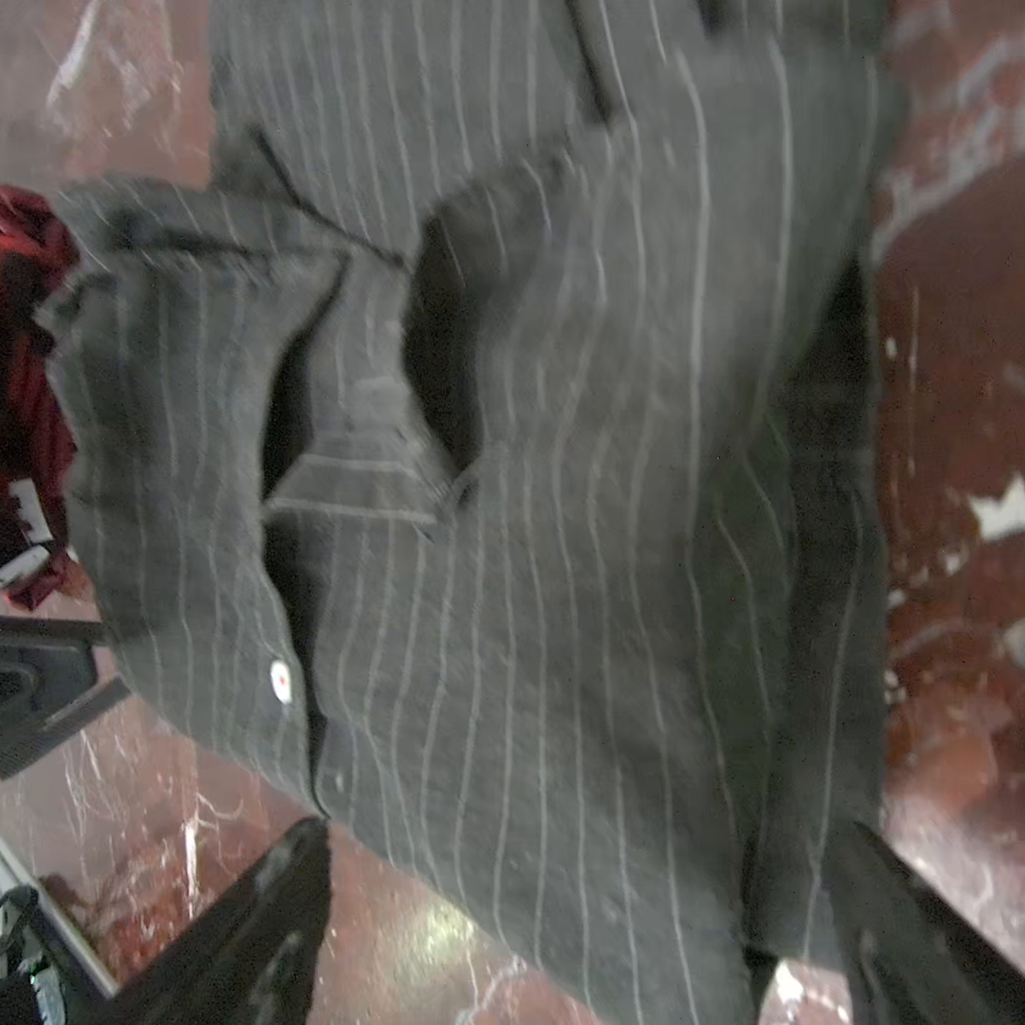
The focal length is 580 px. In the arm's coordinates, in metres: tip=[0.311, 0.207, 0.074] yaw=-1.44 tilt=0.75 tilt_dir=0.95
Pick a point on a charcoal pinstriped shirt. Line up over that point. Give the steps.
Charcoal pinstriped shirt: pixel (611, 646)
Going straight down, the gripper lands at: (623, 796)
Offset right in the image ~ -0.001 m
Offset up in the image ~ 0.027 m
Image right, in the arm's axes = (cos(yaw), sin(yaw)) = (cos(-1.44), sin(-1.44)) = (0.130, -0.991)
Image up, in the arm's axes = (-sin(yaw), cos(yaw)) = (0.991, 0.130)
Move = offset right * image right + offset up * image up = -0.001 * (0.130, -0.991) + 0.027 * (0.991, 0.130) = (0.027, 0.005) m
Target = tip + move = (0.311, 0.207) + (0.027, 0.005) = (0.338, 0.212) m
Distance to move = sqrt(0.027**2 + 0.005**2) = 0.027 m
Already lined up (within 0.02 m)? 0.027 >= 0.02, so no
